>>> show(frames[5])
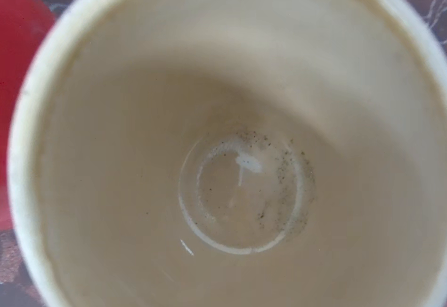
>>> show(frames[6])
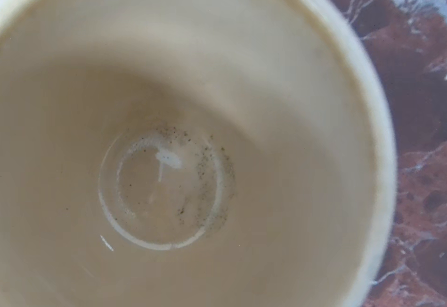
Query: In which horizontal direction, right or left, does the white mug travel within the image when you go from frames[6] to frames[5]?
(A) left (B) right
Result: B
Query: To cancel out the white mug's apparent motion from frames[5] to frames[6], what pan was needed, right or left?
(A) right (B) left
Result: B
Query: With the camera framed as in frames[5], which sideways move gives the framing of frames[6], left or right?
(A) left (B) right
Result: B
